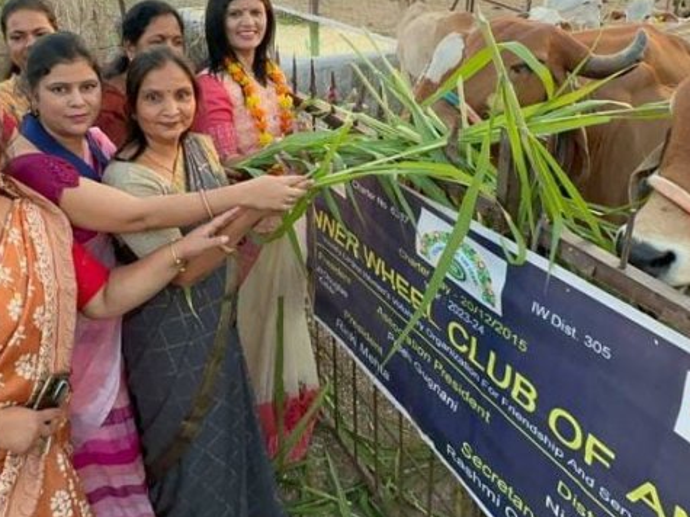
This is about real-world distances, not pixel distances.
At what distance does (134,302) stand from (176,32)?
132 cm

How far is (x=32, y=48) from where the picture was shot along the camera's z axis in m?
2.08

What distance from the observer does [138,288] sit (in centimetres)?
202

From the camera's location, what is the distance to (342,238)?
2.51m

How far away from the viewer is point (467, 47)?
10.5 ft

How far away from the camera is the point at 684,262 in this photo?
166 centimetres

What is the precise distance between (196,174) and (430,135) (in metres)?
0.72

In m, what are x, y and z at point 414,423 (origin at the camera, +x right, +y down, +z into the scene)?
(0.20, 0.48, 2.20)

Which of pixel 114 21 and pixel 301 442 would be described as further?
pixel 114 21

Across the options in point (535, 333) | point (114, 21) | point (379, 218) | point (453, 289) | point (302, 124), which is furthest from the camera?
point (114, 21)

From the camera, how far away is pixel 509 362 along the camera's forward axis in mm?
1661

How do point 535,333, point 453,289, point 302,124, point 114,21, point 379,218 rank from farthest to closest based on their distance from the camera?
1. point 114,21
2. point 302,124
3. point 379,218
4. point 453,289
5. point 535,333

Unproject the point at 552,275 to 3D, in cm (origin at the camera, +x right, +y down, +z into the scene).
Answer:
(41, 3, 147)

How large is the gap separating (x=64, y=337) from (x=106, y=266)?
0.26 metres

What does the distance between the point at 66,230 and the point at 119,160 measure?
322 mm

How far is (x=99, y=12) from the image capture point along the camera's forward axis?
9383 millimetres

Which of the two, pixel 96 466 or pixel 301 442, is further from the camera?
pixel 301 442

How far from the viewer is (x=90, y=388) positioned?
86.2 inches

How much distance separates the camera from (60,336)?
1941 millimetres

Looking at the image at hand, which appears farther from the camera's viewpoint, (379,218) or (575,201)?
(379,218)

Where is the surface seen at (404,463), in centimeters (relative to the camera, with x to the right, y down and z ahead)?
(24, 82, 299)

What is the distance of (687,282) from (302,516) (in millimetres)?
1794

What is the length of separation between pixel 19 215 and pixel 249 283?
3.71ft
